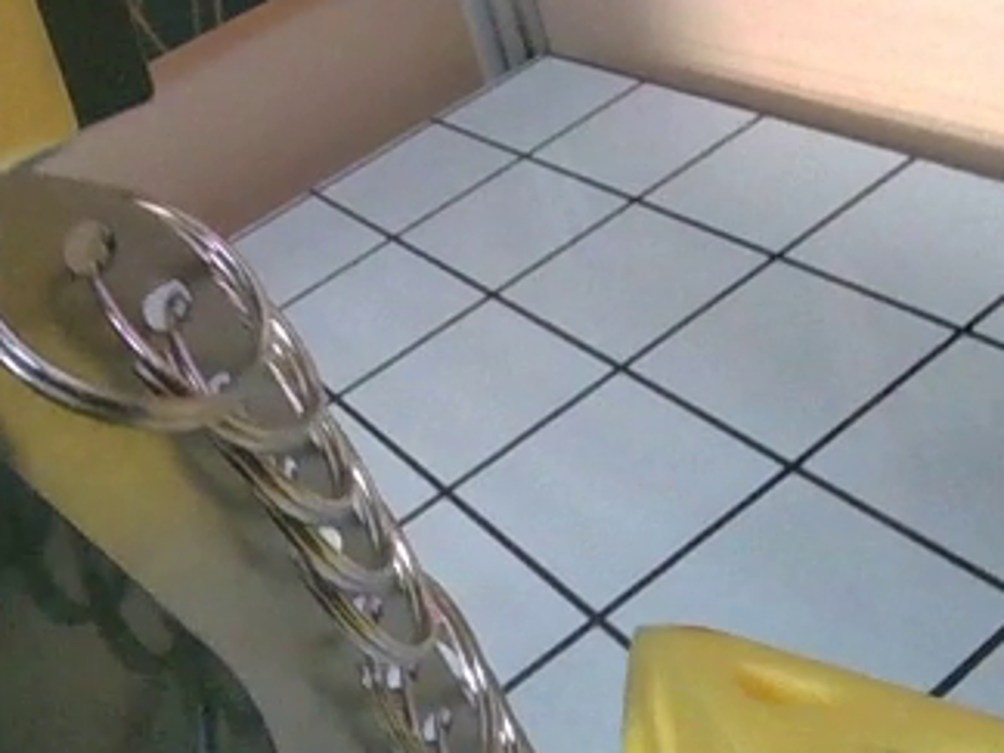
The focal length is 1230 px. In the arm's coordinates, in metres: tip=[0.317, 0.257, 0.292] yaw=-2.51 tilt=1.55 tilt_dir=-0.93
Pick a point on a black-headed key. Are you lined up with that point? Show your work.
Black-headed key: pixel (44, 683)
Where the gripper would land if lowered vertically: below the picture
Offset right in the picture ~ -0.011 m
Offset up in the picture ~ -0.017 m (as if seen from straight overhead; perspective puts the point's pixel above the landing spot)
Picture right, in the arm's axes = (cos(yaw), sin(yaw)) = (cos(-2.51), sin(-2.51)) = (-0.807, -0.590)
Picture up, in the arm's axes = (-sin(yaw), cos(yaw)) = (0.590, -0.807)
Move = offset right * picture right + offset up * picture up = -0.011 * (-0.807, -0.590) + (-0.017) * (0.590, -0.807) = (-0.001, 0.020) m
Goal = tip + move = (0.317, 0.257) + (-0.001, 0.020) = (0.316, 0.277) m
Distance to move = sqrt((-0.001)**2 + 0.020**2) = 0.02002 m
Lined up (within 0.02 m)? 0.02002 >= 0.02, so no
